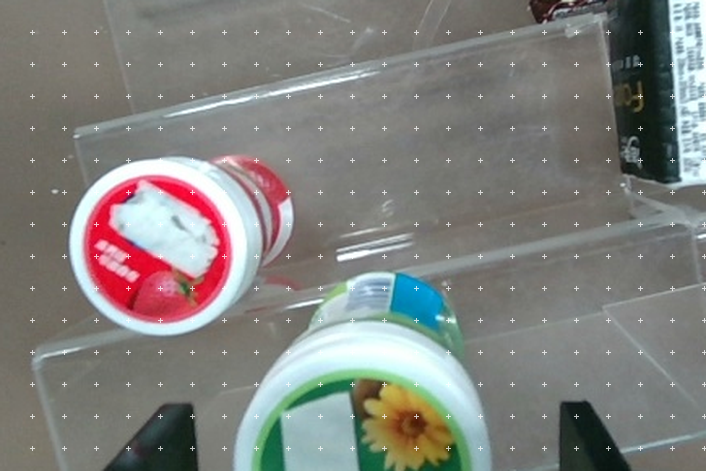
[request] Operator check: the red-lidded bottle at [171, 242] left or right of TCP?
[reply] left
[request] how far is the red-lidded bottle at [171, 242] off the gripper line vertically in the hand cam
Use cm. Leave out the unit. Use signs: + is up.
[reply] 3.4
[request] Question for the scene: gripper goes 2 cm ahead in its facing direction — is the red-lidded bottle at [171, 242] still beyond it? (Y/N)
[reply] Y
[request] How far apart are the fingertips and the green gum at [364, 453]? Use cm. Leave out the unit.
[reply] 2.7
